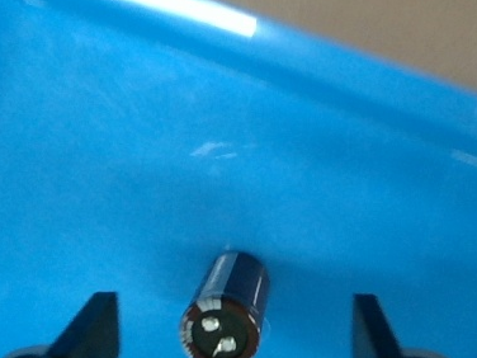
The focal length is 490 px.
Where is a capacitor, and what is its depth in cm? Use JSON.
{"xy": [220, 328], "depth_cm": 17.8}
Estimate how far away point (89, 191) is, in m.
0.227
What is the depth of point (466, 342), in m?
0.224
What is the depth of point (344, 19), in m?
0.205
